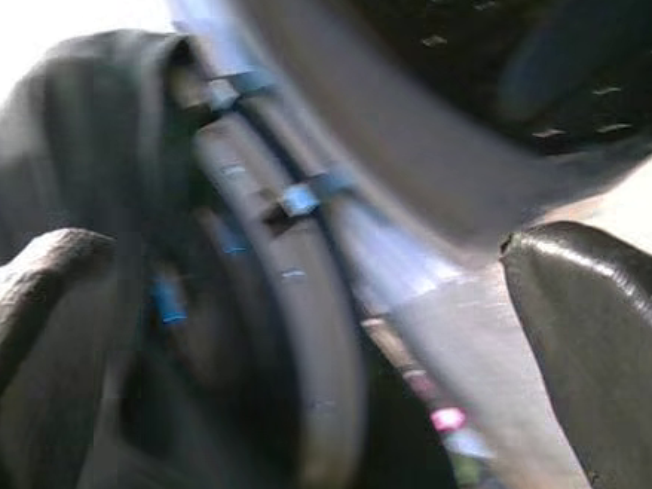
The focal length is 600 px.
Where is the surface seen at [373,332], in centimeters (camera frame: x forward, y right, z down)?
(38.6, 3.0, 5.6)

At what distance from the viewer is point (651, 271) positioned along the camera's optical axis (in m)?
0.074

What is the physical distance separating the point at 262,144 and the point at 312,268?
8.3cm

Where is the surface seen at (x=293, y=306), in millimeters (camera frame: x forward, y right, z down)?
(378, -21, 40)

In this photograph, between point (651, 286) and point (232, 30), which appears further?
point (232, 30)

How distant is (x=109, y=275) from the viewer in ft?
0.275

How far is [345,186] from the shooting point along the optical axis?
37.2 centimetres

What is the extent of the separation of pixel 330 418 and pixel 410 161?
0.566 feet

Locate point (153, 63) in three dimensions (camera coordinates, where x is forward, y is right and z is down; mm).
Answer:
(370, -107, -112)

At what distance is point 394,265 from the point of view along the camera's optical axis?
0.362 metres

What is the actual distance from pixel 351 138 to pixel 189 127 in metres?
0.104

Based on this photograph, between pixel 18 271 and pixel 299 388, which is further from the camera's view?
pixel 299 388

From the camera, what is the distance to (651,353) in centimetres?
6.9

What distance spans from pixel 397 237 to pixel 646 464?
0.289 meters

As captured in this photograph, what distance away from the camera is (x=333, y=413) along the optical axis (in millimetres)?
388

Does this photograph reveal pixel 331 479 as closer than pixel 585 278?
No

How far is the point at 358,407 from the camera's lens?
38.6cm

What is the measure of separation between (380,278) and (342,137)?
8.9cm

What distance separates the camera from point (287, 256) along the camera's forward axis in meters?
0.375

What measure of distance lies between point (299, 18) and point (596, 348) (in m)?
0.345

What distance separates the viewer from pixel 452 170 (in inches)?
13.50
